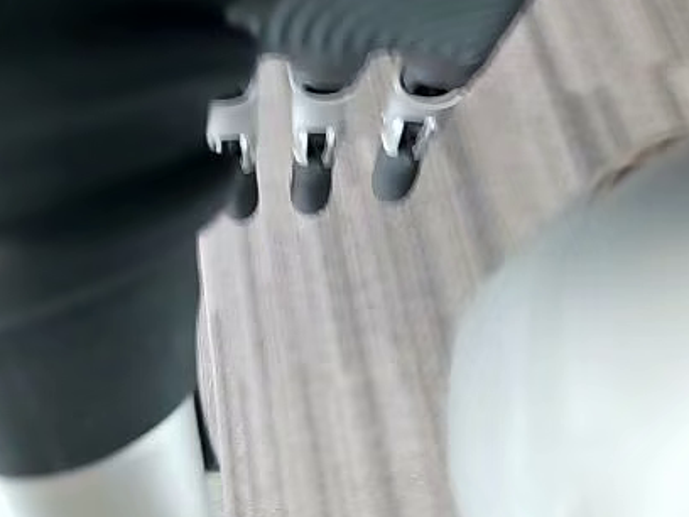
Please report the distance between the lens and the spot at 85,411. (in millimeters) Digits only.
56

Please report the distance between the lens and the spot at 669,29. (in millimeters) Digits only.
547

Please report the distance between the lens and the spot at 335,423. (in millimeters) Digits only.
634

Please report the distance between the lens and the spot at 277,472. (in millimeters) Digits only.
659

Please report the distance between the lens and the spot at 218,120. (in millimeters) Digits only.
135

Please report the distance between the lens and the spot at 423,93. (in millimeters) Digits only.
150

